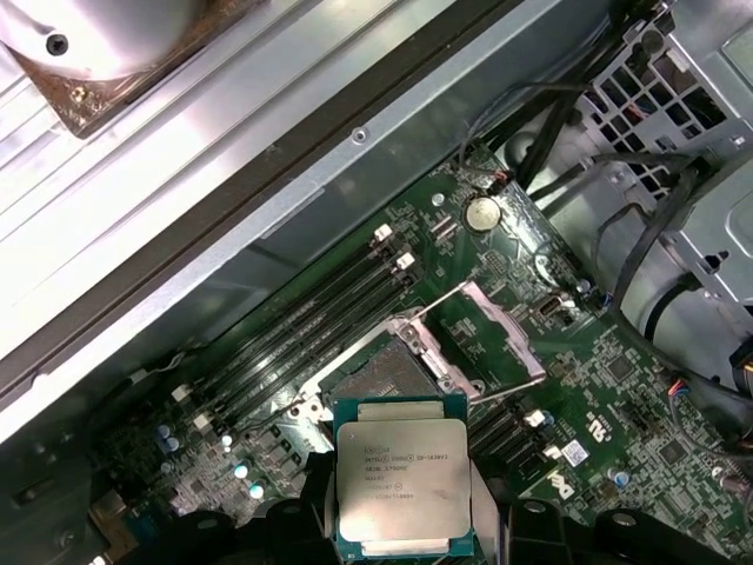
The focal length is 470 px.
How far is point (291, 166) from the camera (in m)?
0.13
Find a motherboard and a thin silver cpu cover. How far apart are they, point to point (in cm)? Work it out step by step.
Motherboard: pixel (455, 293), depth ≈ 27.8 cm
Thin silver cpu cover: pixel (404, 470), depth ≈ 14.4 cm
Gap across the image ≈ 6.6 cm
Depth gap = 27.8 - 14.4 = 13.4 cm
Distance = √(gap across the image² + depth gap²) = √(6.6² + 13.4²) = 14.9 cm
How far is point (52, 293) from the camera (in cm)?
30.5
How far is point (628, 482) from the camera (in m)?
0.27
